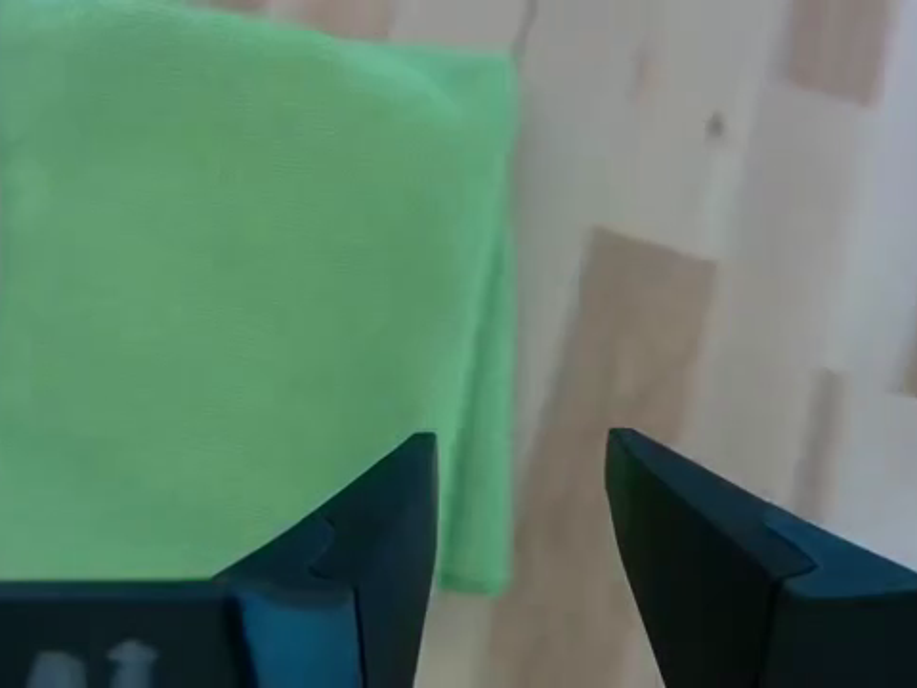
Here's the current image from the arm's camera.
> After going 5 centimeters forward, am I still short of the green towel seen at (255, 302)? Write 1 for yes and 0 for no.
1
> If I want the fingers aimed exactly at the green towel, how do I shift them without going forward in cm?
left: 7.4; up: 0.4
